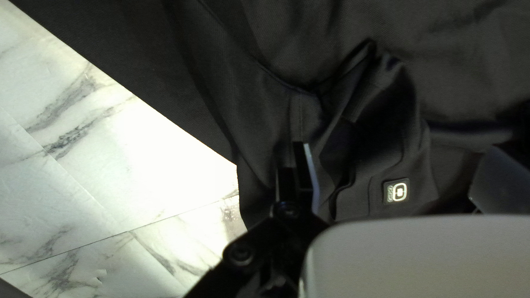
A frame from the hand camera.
Operator: When you look at this photo, can you tell me which of the two, the dark cloth @ (383,80) or the small logo @ (394,187), is positioned farther away from the camera that took it?
Robot: the small logo
Operator: gripper aperture needed for the small logo @ (394,187)?
Robot: around 2.3 centimetres
